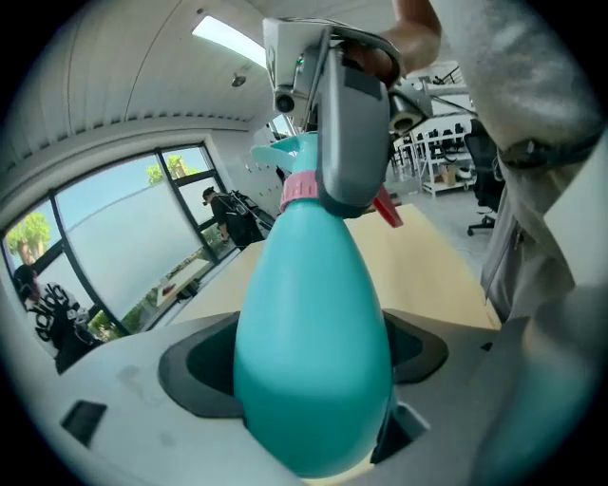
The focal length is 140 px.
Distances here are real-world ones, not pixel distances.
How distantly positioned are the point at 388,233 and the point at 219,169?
10.040 feet

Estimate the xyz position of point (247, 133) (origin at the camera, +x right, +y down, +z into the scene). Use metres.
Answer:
(-1.479, -2.682, 2.882)

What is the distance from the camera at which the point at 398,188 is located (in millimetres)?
2759

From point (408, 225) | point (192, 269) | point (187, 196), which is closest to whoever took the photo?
point (408, 225)

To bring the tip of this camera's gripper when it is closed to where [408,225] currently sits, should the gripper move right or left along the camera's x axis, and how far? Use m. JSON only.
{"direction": "right", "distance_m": 0.344}

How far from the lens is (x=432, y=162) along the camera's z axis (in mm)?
1774

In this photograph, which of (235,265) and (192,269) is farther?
(192,269)

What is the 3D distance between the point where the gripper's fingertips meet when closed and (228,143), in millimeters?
3482

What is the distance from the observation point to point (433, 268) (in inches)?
10.37

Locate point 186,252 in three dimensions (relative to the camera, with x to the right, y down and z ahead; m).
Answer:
(-1.880, 0.157, 1.843)

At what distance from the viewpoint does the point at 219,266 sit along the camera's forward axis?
217.3 cm

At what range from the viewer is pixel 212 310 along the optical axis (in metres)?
0.449

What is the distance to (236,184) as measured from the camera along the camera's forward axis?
2.436 meters

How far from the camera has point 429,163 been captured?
181.6 cm

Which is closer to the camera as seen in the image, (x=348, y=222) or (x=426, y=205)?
(x=348, y=222)

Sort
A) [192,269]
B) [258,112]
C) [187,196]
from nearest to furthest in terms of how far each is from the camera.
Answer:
[192,269], [187,196], [258,112]

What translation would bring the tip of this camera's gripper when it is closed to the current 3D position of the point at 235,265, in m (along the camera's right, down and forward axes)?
(-0.423, 0.081, 0.656)

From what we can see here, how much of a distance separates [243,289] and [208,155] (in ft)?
10.027

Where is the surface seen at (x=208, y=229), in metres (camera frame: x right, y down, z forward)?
(-1.722, -0.222, 2.203)

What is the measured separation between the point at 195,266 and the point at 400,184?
3.843m

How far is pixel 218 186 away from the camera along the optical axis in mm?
2449

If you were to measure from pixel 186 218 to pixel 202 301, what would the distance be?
2096 millimetres

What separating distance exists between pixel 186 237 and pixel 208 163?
1.530 metres

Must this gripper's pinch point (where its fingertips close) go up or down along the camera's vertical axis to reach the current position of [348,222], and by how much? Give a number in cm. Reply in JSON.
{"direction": "up", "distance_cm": 14.8}

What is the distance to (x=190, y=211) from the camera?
1948 millimetres

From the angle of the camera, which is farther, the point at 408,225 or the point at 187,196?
the point at 187,196

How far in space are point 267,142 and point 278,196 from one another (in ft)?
6.566
